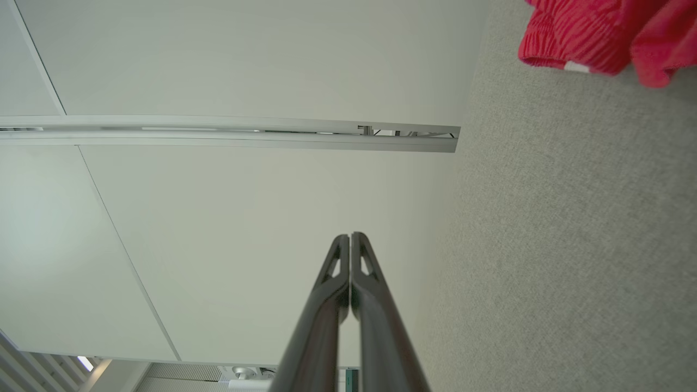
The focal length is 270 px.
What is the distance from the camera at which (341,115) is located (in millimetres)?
665

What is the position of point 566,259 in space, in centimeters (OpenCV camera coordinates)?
(13.8, 2.8, 16.7)

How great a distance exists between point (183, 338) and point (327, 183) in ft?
2.81

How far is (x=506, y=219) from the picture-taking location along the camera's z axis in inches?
9.08

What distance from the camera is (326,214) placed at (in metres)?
0.78

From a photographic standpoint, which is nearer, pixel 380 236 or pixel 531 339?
pixel 531 339

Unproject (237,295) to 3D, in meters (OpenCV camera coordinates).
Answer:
(-0.377, 0.270, 0.915)

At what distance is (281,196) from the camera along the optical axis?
757mm

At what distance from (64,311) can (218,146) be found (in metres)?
0.97

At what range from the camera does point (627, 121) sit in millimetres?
133

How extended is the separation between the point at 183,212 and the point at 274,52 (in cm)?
50.8

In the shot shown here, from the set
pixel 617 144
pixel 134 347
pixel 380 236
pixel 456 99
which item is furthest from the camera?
pixel 134 347

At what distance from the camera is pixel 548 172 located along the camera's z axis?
0.610 feet

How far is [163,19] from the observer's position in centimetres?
59.9

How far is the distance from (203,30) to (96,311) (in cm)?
105.9

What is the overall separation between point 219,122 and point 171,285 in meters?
0.59

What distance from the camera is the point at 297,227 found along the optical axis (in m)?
0.80

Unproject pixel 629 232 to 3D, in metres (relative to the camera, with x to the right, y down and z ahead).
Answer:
(0.142, 0.008, 0.130)

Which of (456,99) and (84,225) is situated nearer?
(456,99)

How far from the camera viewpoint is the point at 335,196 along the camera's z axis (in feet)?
2.47

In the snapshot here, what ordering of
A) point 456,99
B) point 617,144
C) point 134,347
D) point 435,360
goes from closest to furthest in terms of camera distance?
point 617,144, point 435,360, point 456,99, point 134,347

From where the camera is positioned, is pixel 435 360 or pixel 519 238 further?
pixel 435 360

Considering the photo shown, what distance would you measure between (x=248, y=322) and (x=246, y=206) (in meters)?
0.47
